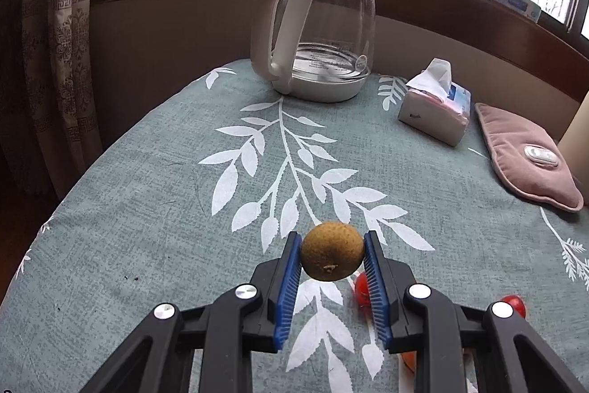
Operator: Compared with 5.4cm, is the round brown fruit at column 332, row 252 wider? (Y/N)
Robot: N
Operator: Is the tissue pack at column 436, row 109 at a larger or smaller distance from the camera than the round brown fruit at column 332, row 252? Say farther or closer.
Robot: Farther
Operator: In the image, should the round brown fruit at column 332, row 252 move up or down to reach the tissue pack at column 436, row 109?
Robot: Up
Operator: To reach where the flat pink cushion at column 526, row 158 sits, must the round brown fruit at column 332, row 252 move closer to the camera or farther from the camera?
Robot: Farther
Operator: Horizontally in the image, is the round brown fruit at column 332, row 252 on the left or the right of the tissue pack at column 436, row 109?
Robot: Left
